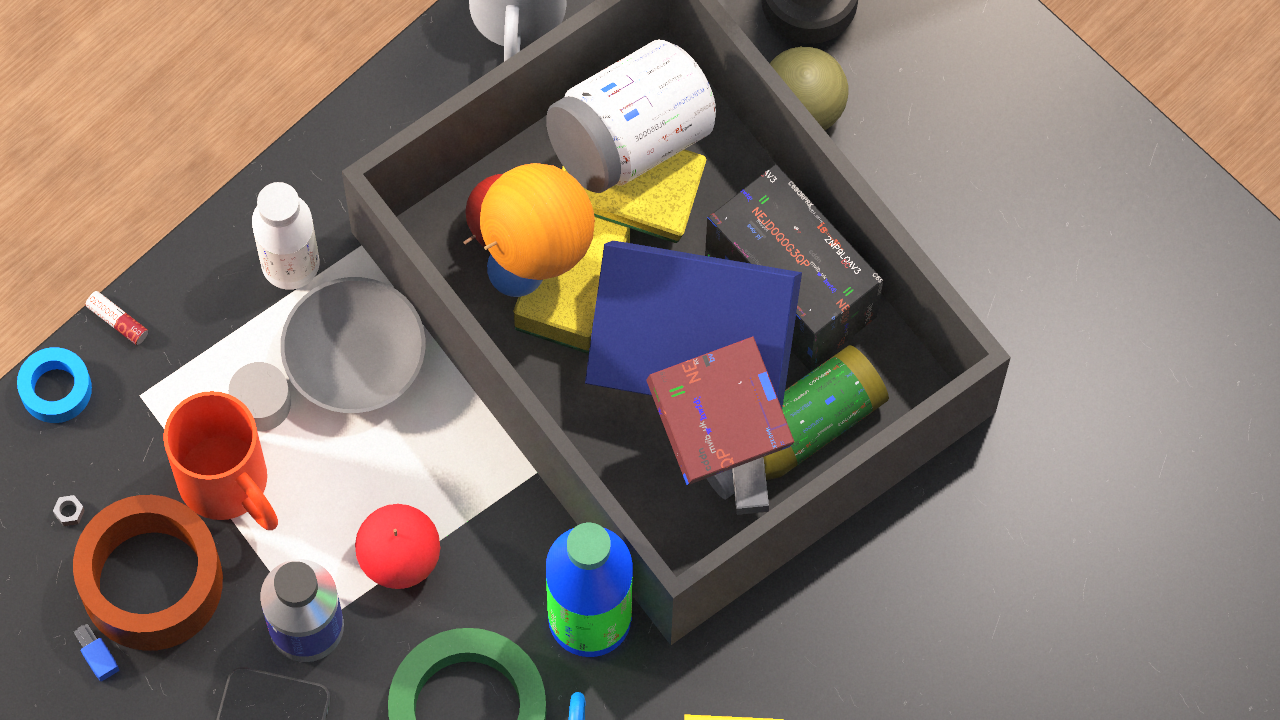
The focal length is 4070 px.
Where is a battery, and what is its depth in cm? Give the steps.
Position in the image: (116, 318)
Opposite edges: (89, 296), (143, 338)
Size in the image = sqrt((143 - 89)^2 + (338 - 296)^2) = 68 px
Physical size: about 5.3 cm
Distance from the camera = focal length * physical size / size in the image = 4070 * 5.3 / 68 = 317.2 cm
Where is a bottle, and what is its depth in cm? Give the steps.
Position in the image: (285, 237)
Opposite edges: (256, 241), (313, 230)
Size in the image = sqrt((313 - 256)^2 + (241 - 230)^2) = 58 px
Physical size: about 4.2 cm
Distance from the camera = focal length * physical size / size in the image = 4070 * 4.2 / 58 = 294.7 cm
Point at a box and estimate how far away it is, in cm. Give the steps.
Position in the image: (685, 313)
Opposite edges: (595, 312), (791, 341)
Size in the image = sqrt((791 - 595)^2 + (341 - 312)^2) = 198 px
Physical size: about 14.5 cm
Distance from the camera = focal length * physical size / size in the image = 4070 * 14.5 / 198 = 298.1 cm
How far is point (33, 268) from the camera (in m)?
3.96
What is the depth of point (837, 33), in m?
3.10
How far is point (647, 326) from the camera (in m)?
2.94
